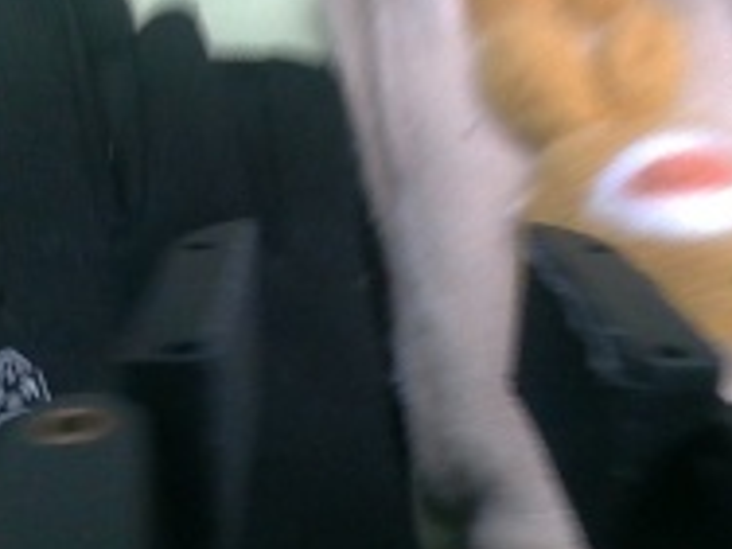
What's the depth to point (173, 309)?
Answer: approximately 9.1 centimeters
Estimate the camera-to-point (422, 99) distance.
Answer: approximately 16.6 centimeters
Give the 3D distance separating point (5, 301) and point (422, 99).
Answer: approximately 8.7 centimeters
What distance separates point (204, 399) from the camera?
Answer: approximately 8.1 centimeters
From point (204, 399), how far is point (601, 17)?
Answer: approximately 11.9 centimeters
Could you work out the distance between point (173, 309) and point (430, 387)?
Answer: approximately 7.1 centimeters
